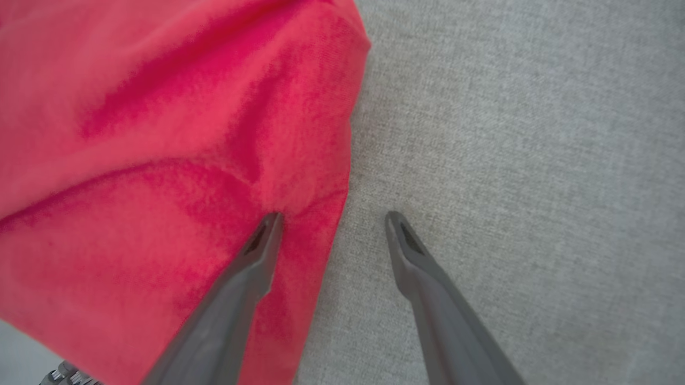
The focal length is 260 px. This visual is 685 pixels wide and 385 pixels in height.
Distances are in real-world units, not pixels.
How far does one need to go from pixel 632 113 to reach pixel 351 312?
0.122m

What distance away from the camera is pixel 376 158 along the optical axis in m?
0.098

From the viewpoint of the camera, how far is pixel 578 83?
8.7 centimetres

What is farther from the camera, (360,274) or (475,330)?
(360,274)

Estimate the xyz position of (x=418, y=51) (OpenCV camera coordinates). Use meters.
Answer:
(0.029, -0.052, 0.096)

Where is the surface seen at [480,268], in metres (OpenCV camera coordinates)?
(0.050, 0.027, 0.092)

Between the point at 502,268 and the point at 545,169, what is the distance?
3.7 centimetres

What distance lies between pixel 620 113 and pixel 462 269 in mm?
76

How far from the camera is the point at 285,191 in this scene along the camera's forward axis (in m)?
0.096

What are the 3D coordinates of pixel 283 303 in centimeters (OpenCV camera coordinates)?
(-2.3, 4.5, 10.3)

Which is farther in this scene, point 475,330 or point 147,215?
point 147,215

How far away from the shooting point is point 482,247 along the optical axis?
92 millimetres

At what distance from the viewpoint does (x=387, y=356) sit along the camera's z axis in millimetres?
101

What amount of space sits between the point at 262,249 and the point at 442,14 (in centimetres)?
10.5

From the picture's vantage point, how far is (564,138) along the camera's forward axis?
0.087 m

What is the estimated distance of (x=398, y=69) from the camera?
97 mm

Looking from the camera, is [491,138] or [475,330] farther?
[491,138]

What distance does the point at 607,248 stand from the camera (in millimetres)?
85

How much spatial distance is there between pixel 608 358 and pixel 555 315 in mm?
25

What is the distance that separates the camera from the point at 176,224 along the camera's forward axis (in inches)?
3.98

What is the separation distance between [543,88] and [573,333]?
0.283 ft
